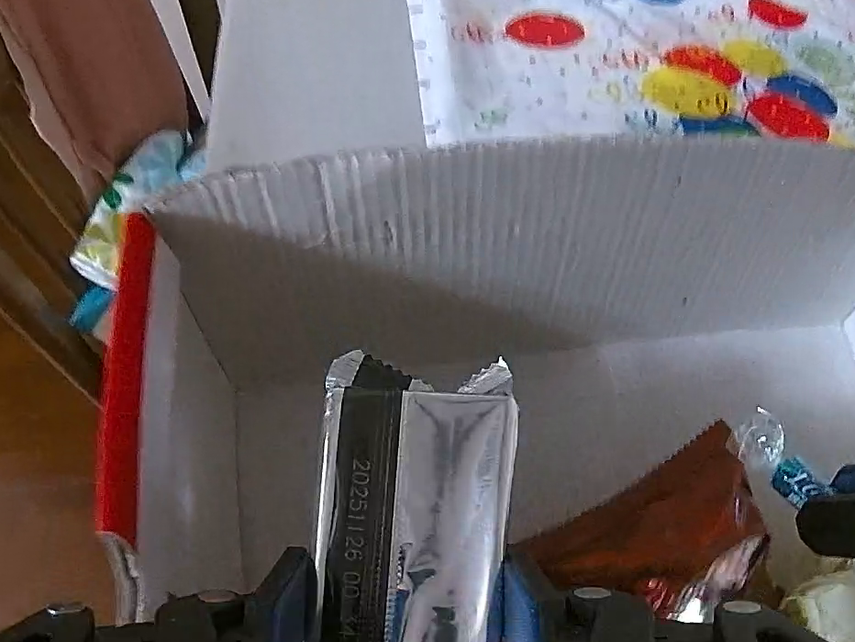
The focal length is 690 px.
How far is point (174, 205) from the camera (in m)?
0.171
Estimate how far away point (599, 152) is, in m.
0.174
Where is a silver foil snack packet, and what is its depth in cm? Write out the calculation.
Location: (413, 465)
Edge pixels: (314, 550), (500, 563)
Size in the image = sqrt((500 - 314)**2 + (563 - 550)**2) = 186 px
Real size ~ 3.5 cm
Depth = focal length * real size / size in the image = 690 * 3.5 / 186 = 13.0 cm
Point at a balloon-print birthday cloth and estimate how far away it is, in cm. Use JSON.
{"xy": [540, 29], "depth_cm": 35.1}
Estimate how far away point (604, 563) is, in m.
0.168
